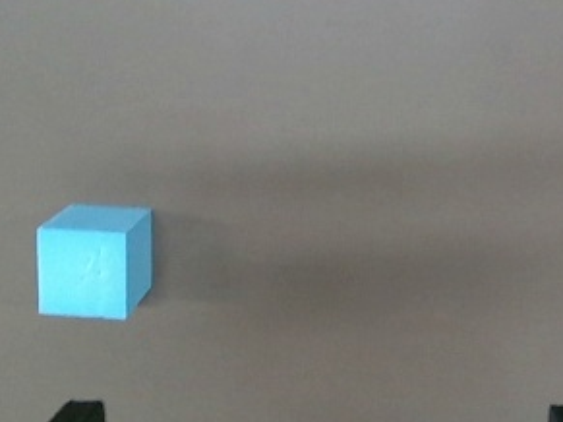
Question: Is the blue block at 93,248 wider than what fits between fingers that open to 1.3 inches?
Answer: yes

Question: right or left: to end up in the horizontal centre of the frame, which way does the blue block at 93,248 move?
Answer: right

